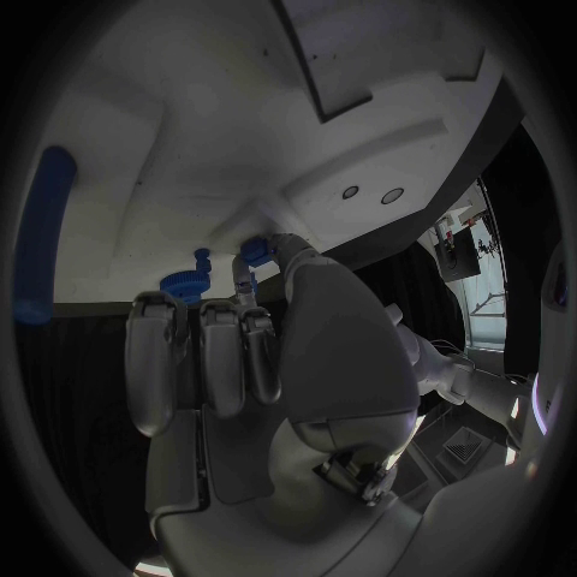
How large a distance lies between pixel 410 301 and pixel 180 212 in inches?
54.70

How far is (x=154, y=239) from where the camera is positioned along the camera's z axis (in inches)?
3.57

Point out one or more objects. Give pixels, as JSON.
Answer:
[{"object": "long blue bar", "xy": [47, 235]}]

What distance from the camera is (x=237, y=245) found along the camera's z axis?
0.130 m

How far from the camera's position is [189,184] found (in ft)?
0.223

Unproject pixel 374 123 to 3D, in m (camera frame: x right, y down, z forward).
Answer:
(0.047, -0.069, 0.060)

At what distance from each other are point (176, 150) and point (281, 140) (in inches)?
1.88

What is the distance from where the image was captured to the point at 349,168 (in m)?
0.082

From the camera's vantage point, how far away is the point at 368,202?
0.123 metres

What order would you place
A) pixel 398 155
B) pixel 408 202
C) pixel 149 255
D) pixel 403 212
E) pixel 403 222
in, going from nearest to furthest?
pixel 398 155
pixel 149 255
pixel 408 202
pixel 403 212
pixel 403 222

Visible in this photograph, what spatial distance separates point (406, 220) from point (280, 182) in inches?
9.62

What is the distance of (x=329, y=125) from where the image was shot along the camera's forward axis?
61 millimetres

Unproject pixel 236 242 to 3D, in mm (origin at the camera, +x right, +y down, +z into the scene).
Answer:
(-39, -29, 124)

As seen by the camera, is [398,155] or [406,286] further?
[406,286]

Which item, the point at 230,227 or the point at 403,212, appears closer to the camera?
the point at 230,227

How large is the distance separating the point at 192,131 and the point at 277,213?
7.7 centimetres

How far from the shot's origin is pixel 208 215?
96mm

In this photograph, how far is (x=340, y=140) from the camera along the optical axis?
0.227 ft
